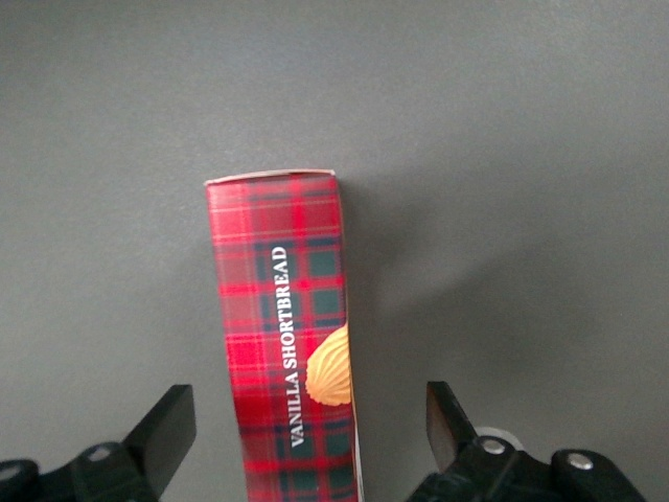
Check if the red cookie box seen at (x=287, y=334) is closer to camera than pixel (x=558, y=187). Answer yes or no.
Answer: Yes
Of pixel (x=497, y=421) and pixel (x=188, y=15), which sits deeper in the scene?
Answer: pixel (x=497, y=421)
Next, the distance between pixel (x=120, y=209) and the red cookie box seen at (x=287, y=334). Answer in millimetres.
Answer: About 147mm.
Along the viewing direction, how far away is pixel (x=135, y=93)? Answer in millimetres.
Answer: It's about 212mm away.
